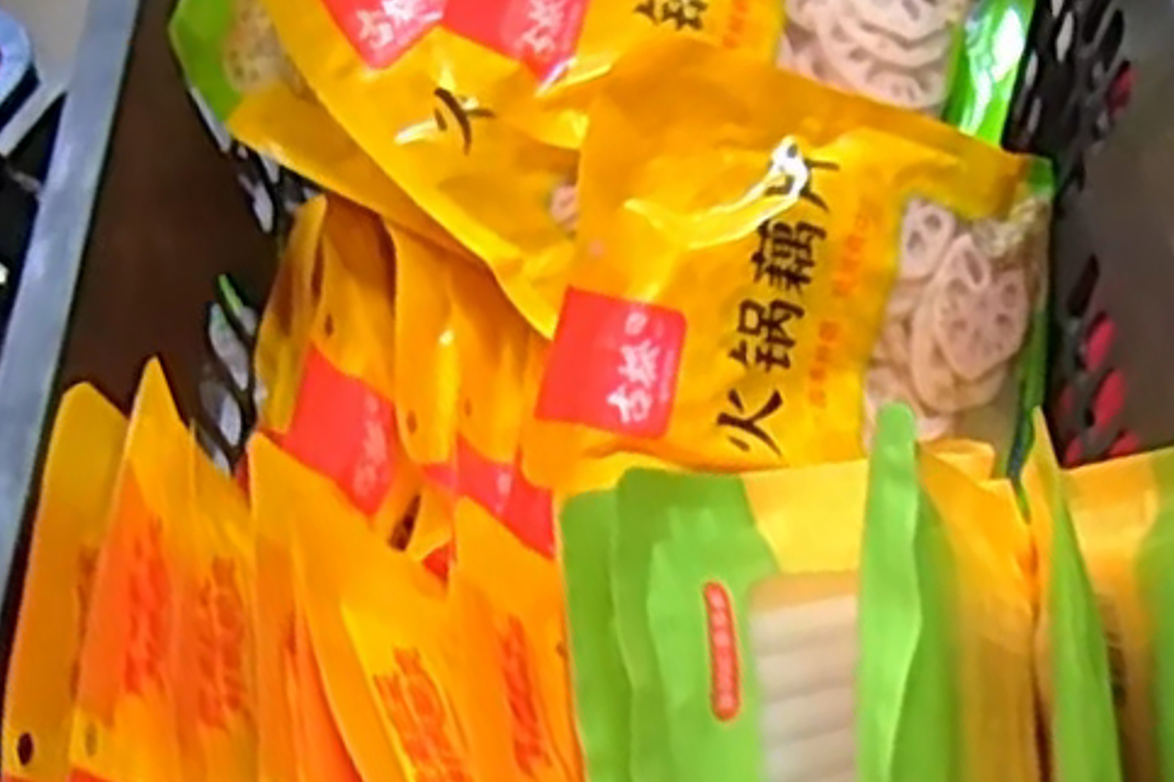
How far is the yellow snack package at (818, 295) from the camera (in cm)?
50.1
